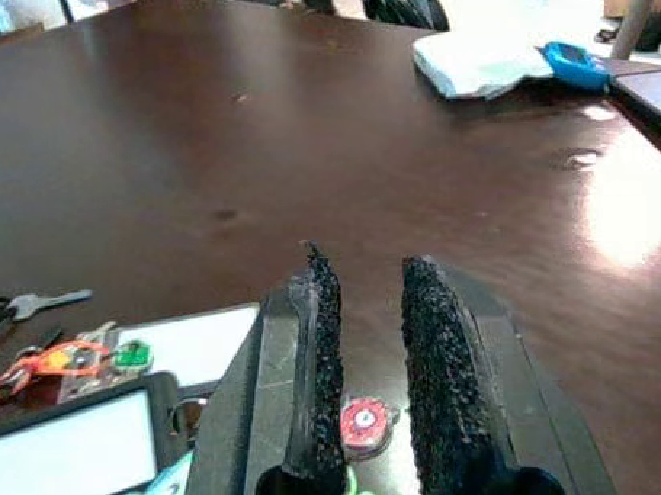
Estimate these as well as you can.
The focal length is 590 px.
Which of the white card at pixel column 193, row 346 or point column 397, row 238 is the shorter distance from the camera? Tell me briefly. The white card at pixel column 193, row 346, it seems.
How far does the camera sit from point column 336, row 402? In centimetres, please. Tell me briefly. Depth: 7.9 centimetres.
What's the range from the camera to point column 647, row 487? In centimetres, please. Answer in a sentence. I'd say 23.6 centimetres.
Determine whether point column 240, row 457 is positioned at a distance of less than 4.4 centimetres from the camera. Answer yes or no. No
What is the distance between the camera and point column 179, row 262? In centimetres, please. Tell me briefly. 39.0 centimetres.
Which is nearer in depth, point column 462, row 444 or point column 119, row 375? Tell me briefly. Going with point column 462, row 444.
